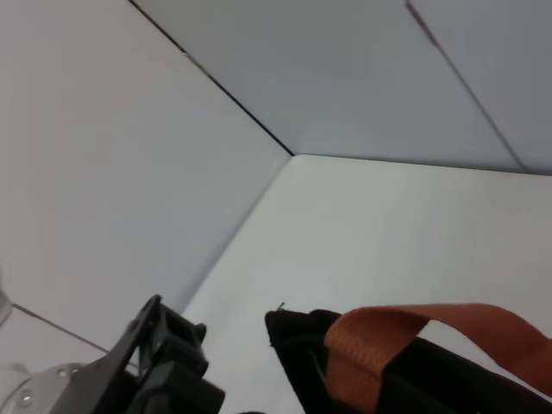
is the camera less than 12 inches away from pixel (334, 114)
no
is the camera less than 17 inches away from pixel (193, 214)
no
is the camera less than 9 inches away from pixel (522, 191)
no
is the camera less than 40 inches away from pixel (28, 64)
yes
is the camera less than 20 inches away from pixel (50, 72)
no
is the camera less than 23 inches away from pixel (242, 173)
no
